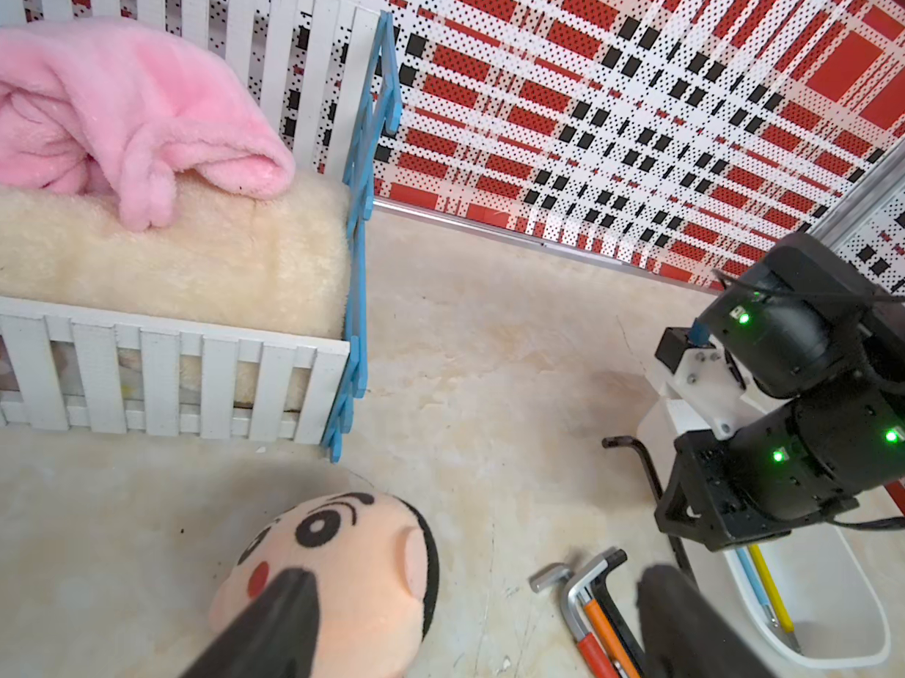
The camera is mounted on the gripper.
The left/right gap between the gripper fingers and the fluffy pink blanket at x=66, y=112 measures 0.228 meters left.
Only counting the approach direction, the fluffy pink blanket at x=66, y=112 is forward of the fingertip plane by 0.233 meters.
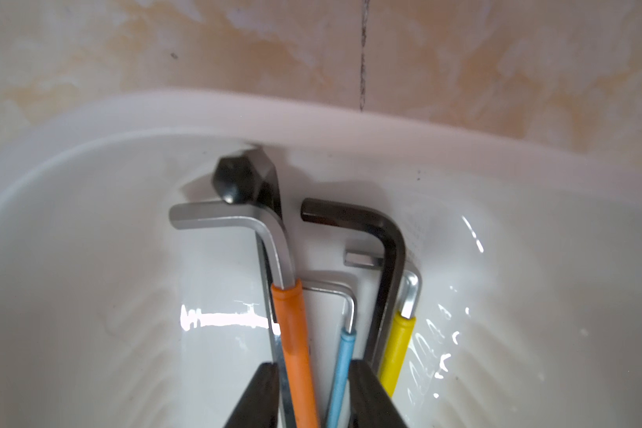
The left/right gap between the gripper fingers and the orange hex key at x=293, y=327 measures 0.007 meters left.
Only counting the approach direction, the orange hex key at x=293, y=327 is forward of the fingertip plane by 0.014 meters.
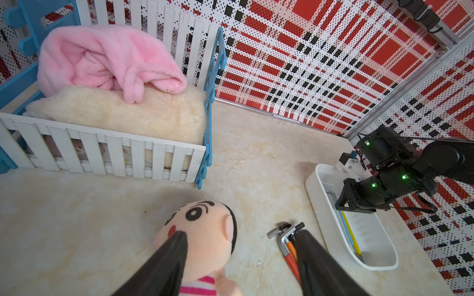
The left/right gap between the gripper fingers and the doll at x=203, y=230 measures 0.045 meters left.
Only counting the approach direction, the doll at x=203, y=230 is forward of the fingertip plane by 0.077 meters.
